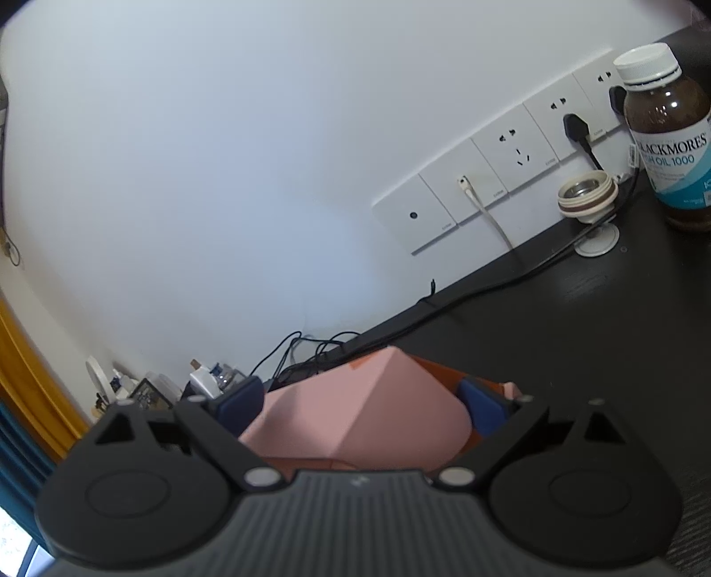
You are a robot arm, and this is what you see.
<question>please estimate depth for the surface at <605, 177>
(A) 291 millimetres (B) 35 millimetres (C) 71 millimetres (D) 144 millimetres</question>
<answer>A</answer>
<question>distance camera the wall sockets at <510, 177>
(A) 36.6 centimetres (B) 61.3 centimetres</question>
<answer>A</answer>
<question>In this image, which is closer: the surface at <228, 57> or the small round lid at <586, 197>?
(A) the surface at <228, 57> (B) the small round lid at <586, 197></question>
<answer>B</answer>
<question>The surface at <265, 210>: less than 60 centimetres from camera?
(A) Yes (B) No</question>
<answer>A</answer>
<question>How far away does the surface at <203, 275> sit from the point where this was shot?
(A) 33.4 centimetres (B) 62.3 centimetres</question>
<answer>B</answer>
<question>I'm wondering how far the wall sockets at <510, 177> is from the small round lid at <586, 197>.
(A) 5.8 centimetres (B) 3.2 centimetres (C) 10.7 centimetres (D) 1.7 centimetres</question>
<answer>C</answer>
